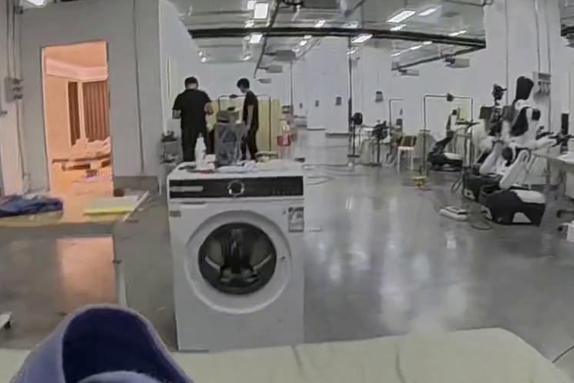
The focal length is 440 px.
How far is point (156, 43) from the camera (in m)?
6.379
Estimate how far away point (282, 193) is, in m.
1.857
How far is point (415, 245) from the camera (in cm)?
367.2
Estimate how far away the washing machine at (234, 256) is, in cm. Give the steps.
True span ≈ 55.5 cm
Opposite edges: (172, 260), (297, 253)
Span in the image = √((297 - 172)² + (260 - 253)²) = 125 px
Depth = focal length · true span / span in the image = 440 · 55.5 / 125 = 195.4 cm
